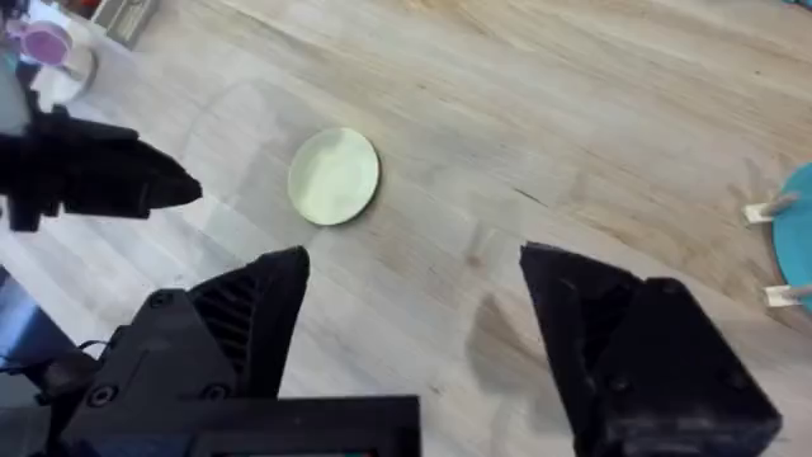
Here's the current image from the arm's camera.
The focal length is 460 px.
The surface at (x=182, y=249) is 0 inches above the work surface.
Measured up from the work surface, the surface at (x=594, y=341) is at 14 inches.
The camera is 18 inches above the work surface.
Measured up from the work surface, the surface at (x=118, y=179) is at 9 inches.
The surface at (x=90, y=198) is 9 inches above the work surface.
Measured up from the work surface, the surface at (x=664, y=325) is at 14 inches.
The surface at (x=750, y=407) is 14 inches above the work surface.
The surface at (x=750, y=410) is 14 inches above the work surface.
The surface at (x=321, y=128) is 0 inches above the work surface.
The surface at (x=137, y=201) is 8 inches above the work surface.
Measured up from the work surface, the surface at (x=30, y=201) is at 11 inches.
